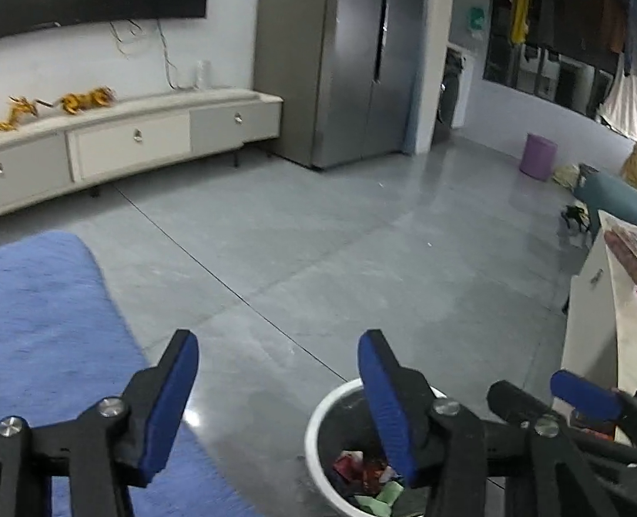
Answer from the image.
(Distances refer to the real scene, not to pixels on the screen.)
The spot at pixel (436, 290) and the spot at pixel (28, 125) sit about 1.72 metres from each other.
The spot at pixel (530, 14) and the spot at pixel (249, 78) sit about 2.63 metres from each other.
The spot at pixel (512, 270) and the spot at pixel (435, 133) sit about 1.94 metres from each other.
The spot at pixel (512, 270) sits 1.38 metres from the camera.
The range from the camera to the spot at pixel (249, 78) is 1.98 metres.
